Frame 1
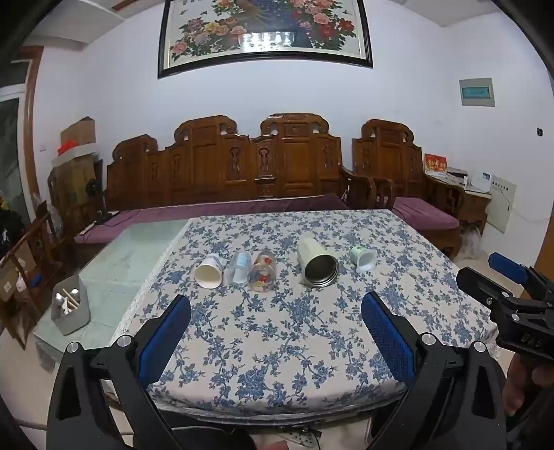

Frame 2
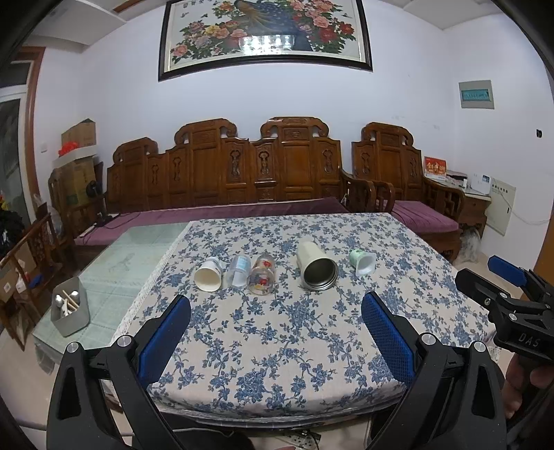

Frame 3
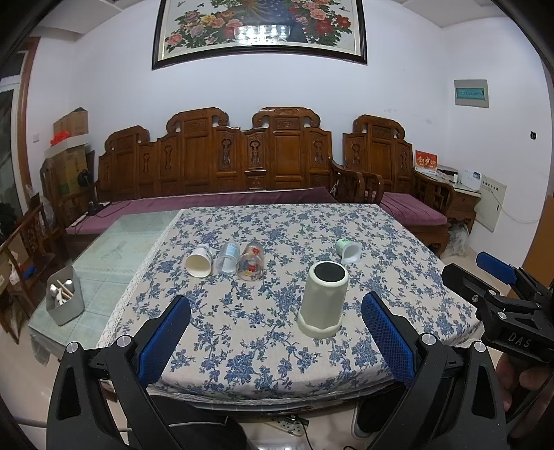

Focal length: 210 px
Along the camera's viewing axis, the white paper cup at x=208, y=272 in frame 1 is 0.503 m out.
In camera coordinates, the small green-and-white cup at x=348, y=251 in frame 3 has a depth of 0.580 m.
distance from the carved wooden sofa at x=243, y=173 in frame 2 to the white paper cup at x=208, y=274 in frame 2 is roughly 1.196 m
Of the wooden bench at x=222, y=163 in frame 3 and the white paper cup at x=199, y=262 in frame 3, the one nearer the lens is the white paper cup.
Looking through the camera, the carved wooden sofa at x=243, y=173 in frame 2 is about 1.554 m away.
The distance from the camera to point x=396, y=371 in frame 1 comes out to 0.069 m.
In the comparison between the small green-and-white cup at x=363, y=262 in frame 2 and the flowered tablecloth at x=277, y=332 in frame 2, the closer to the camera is the flowered tablecloth.
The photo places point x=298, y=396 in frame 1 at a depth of 0.265 m.
